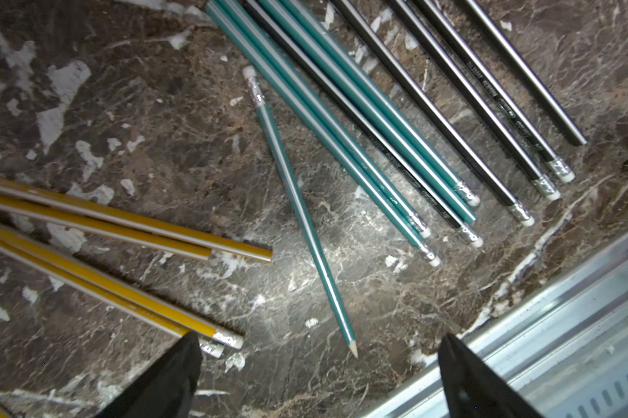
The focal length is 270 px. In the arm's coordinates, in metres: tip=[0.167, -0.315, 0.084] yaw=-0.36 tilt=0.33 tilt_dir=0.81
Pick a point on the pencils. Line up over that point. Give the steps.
Pencils: at (303, 216)
Spot straight below the gripper: (303, 263)
Error right in the picture ~ 0.000 m
Error up in the picture ~ 0.030 m
Picture right, in the arm's axes = (cos(yaw), sin(yaw)) = (cos(-0.36), sin(-0.36)) = (0.936, -0.352)
Picture up, in the arm's axes = (-sin(yaw), cos(yaw)) = (0.352, 0.936)
Move = error right * picture right + error up * picture up = 0.000 * (0.936, -0.352) + 0.030 * (0.352, 0.936) = (0.011, 0.028) m
Goal = tip + move = (0.167, -0.315) + (0.011, 0.028) = (0.178, -0.287) m
Distance to move = sqrt(0.011**2 + 0.028**2) = 0.030 m
Lined up already (within 0.02 m)? 0.030 >= 0.02, so no
